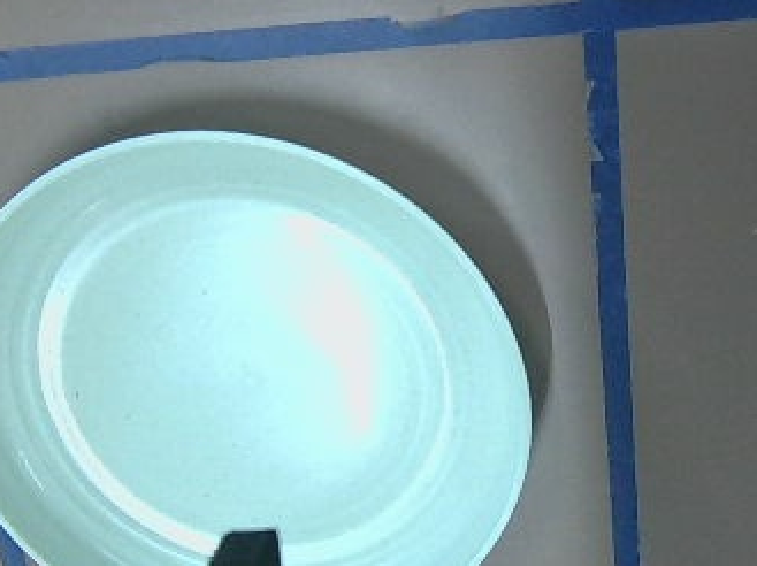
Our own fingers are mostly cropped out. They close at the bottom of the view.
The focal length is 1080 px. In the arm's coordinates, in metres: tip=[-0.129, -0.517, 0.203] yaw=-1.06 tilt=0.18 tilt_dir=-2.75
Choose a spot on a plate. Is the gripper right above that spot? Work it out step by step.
Plate: at (235, 389)
Where the gripper would land: (588, 174)
Offset right in the image ≈ -0.122 m
Offset up in the image ≈ -0.075 m
Image right, in the arm's axes = (cos(yaw), sin(yaw)) = (cos(-1.06), sin(-1.06)) = (0.489, -0.872)
Image up, in the arm's axes = (-sin(yaw), cos(yaw)) = (0.872, 0.489)
Move = offset right * image right + offset up * image up = -0.122 * (0.489, -0.872) + (-0.075) * (0.872, 0.489) = (-0.125, 0.070) m
New position = tip + move = (-0.129, -0.517) + (-0.125, 0.070) = (-0.254, -0.447) m
Distance to move = sqrt((-0.125)^2 + 0.070^2) = 0.143 m
Lined up (within 0.02 m)? 0.143 >= 0.02, so no
